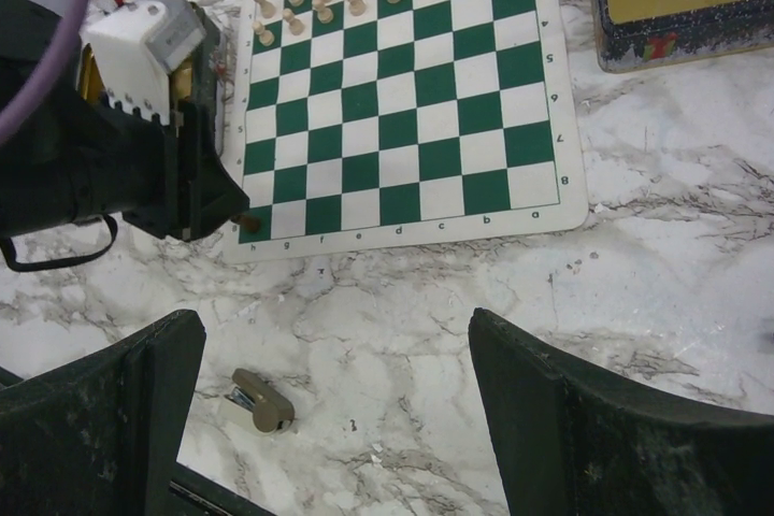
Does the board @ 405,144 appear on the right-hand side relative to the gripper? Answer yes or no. Yes.
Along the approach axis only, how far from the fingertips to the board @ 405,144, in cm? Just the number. 27.4
